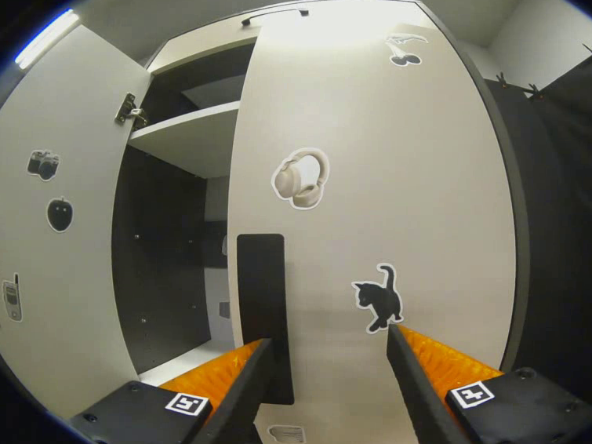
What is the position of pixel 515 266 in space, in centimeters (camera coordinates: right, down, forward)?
(18.9, 4.3, 15.2)

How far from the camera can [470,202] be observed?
169 millimetres

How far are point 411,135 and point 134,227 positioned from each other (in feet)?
1.439

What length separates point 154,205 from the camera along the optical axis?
0.434 metres

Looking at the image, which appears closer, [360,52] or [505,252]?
[505,252]

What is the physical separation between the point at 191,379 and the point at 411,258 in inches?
6.68

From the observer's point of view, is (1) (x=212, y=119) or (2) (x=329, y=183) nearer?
(2) (x=329, y=183)

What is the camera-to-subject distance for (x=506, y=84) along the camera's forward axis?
642 millimetres

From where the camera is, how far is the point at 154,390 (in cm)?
6.7

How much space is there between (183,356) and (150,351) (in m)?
0.089

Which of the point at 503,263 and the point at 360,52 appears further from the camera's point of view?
the point at 360,52

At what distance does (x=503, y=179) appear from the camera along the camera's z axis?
16.5cm

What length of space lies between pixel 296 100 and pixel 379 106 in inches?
3.08

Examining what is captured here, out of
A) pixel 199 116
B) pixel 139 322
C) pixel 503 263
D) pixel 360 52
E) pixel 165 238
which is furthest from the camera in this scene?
pixel 165 238

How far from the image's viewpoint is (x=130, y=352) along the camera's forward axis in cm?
31.5

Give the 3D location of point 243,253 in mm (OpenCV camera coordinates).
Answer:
(-36, 24, 168)

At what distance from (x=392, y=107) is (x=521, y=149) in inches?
33.58

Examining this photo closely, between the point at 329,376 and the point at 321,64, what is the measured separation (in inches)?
13.17

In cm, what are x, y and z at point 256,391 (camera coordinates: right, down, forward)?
(-2.3, 9.9, 10.1)

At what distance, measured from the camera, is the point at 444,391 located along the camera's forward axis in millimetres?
63

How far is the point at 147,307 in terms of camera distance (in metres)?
0.393

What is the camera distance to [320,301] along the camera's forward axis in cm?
17.7

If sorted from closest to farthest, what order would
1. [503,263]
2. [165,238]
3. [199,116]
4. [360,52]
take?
[503,263] < [360,52] < [199,116] < [165,238]
